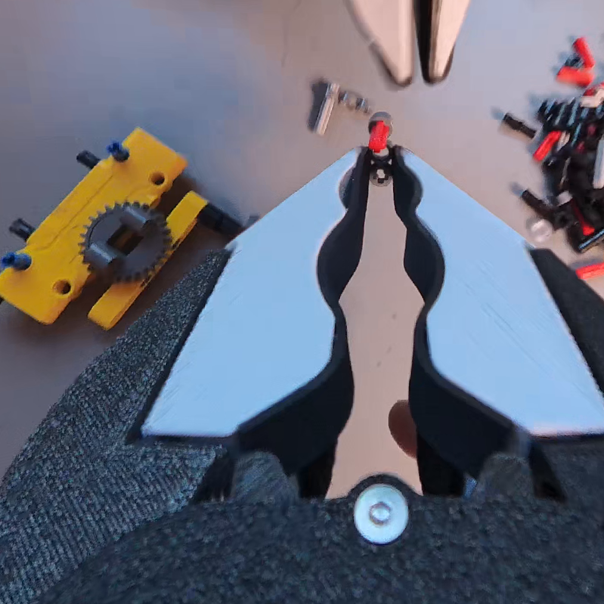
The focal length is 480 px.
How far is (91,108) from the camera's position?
8.15 inches

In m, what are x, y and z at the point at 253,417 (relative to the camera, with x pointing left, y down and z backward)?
(0.006, 0.015, -0.072)

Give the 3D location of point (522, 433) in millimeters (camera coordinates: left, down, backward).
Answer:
(-29, 17, -64)

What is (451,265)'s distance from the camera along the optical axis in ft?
0.289

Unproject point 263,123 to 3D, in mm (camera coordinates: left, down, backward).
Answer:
(16, -77, -201)

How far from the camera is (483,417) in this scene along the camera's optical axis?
6.7 cm

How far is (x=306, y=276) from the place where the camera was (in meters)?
0.090

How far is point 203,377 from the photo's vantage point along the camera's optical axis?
78 mm

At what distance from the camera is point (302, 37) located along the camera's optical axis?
20.4cm

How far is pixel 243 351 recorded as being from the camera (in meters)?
0.080

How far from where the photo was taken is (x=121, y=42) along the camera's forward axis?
0.210 meters

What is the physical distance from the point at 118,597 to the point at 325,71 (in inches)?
7.78

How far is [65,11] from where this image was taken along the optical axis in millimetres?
213
